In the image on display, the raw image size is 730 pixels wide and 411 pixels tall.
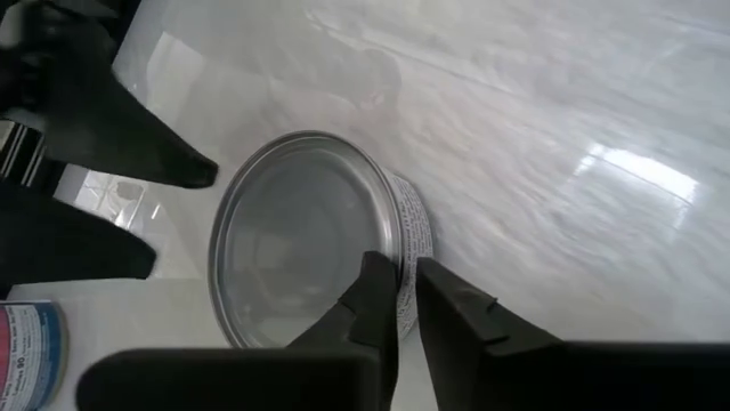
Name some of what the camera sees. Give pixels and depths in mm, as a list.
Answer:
- metal can (308, 247): 130 mm

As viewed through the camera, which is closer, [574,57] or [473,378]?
[473,378]

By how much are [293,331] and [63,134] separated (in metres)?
0.133

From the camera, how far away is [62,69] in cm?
14.8

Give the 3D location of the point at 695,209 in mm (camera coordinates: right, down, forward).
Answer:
(97, 1, 108)

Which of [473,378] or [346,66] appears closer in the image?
[473,378]

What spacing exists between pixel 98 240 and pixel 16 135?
0.310 m

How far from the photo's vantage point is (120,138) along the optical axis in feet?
0.536

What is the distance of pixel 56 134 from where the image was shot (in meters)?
0.156

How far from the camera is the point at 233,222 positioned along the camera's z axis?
0.148 m

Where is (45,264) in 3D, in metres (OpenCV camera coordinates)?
(-0.100, 0.018, 0.112)

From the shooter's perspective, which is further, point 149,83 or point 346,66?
point 149,83

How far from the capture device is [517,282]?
0.130 meters

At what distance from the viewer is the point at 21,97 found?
14.2 centimetres

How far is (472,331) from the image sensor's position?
64mm

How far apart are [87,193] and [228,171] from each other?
0.161m

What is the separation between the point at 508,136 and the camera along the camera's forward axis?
0.458 ft

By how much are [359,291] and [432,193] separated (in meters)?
0.081
